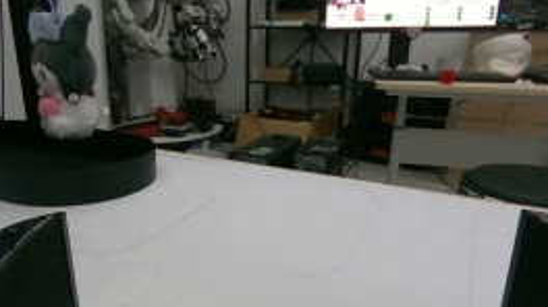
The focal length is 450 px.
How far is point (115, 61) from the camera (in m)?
2.947
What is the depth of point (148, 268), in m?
0.275
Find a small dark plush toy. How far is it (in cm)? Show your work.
Pixel: (65, 71)
Endpoints: (60, 29), (71, 137)
Size in the image = √((71 − 60)² + (137 − 29)²) = 109 px
Physical size ≈ 10.0 cm
Distance from the camera = focal length × physical size / size in the image = 450 × 10.0 / 109 = 41.3 cm
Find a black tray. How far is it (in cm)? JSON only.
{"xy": [59, 181], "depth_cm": 36.2}
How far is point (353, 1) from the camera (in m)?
1.598
